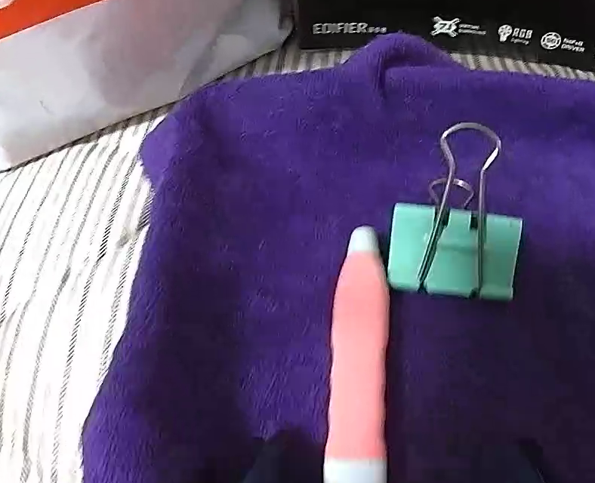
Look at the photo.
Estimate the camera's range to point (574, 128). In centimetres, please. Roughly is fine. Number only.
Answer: 17
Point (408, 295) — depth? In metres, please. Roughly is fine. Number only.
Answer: 0.15
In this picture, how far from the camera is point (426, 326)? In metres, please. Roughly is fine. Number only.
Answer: 0.14
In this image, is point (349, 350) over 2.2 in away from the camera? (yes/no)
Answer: yes
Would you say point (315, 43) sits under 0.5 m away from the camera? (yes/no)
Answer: yes
